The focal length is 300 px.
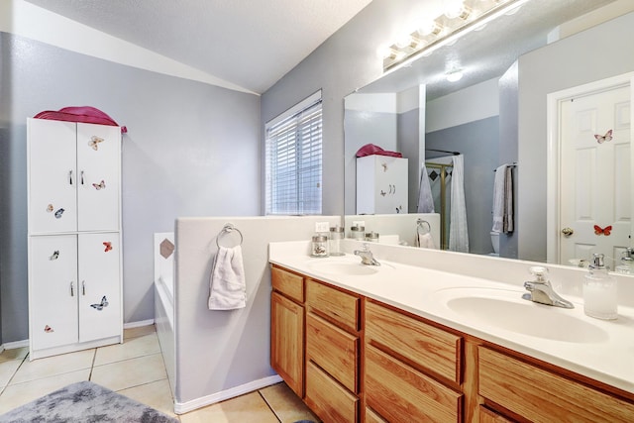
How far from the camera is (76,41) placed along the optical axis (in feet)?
8.74

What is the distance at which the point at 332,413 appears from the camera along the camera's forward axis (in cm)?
135

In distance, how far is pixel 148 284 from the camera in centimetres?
297

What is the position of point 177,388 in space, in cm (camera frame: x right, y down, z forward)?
(-79, 100, 171)

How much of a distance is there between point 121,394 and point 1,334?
1473mm

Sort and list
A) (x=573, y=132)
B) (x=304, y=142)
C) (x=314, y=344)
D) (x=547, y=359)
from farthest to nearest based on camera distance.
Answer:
1. (x=304, y=142)
2. (x=314, y=344)
3. (x=573, y=132)
4. (x=547, y=359)

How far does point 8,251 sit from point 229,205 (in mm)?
1827

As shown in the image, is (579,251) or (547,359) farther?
(579,251)

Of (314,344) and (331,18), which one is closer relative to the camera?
(314,344)

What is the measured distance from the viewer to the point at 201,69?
3.16 meters

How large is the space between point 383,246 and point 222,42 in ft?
7.27

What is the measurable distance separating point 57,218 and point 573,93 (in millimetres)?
3208

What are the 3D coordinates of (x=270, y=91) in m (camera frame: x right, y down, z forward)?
(-0.50, -1.31, 3.32)

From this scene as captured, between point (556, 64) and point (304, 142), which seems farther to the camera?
point (304, 142)

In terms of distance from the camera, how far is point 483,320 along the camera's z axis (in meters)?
1.07

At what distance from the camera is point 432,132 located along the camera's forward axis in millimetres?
1643

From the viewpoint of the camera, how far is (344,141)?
2.25 metres

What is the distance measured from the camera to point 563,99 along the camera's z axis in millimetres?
1105

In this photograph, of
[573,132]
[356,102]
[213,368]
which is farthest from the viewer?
[356,102]

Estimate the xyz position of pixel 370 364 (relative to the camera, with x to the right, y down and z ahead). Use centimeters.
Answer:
(20, 58, 115)

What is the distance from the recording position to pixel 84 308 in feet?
8.02

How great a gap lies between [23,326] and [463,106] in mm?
3640
